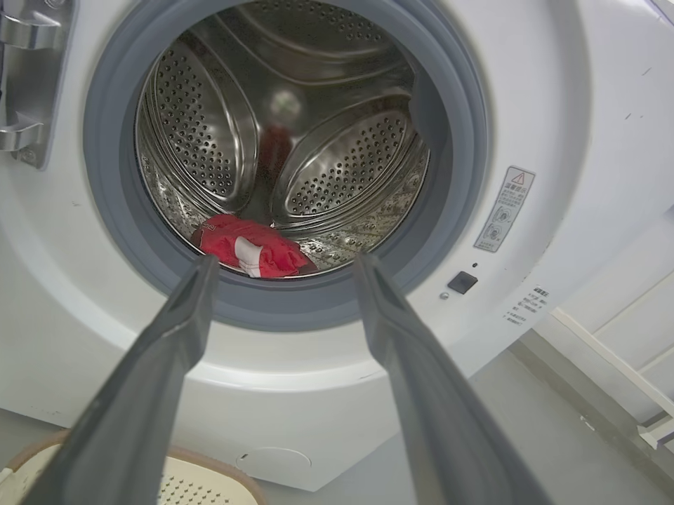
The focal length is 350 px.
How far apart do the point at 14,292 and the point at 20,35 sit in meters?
0.247

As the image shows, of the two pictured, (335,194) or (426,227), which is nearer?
(426,227)

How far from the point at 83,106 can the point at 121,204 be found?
0.085 meters

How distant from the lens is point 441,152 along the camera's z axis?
32.7cm

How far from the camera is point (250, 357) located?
16.25 inches

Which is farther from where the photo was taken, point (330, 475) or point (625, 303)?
point (625, 303)

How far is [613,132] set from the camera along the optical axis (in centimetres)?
28.7

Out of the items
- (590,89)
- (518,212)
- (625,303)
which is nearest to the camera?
(590,89)

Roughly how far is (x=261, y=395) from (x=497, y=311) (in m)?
0.284

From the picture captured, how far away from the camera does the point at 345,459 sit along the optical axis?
52.9 centimetres

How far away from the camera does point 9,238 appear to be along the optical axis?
27.7 cm

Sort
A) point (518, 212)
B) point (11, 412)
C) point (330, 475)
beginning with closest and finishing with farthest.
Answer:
point (518, 212), point (11, 412), point (330, 475)

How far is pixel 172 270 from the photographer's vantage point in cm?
33.9

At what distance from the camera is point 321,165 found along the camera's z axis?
690mm

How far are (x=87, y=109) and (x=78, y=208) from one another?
3.69 inches

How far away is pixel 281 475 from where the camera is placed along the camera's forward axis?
546mm

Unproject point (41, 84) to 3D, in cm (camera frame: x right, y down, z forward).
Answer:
(-22.0, -12.6, 22.8)

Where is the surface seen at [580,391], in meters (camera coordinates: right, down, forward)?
(0.996, 0.573, 1.546)

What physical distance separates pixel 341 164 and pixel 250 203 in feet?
0.671

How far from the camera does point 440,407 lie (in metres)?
0.064

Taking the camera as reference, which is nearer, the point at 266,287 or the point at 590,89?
the point at 590,89

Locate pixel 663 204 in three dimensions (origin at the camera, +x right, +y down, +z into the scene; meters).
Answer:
(0.285, -0.042, 0.330)

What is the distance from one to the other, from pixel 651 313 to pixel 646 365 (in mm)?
302
